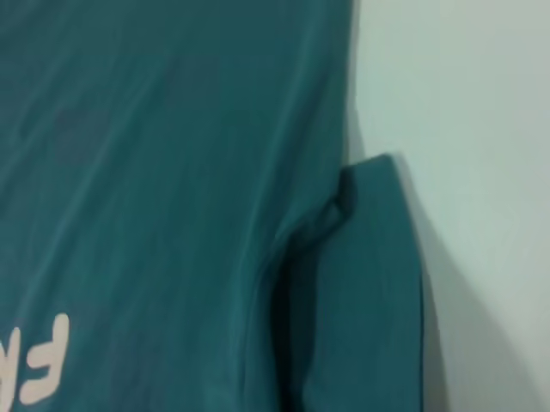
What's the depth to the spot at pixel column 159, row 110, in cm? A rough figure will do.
34
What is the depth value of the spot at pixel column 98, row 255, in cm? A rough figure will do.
31
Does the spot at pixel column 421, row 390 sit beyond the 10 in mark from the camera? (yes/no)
no
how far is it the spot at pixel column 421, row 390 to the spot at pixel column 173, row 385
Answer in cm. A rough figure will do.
12
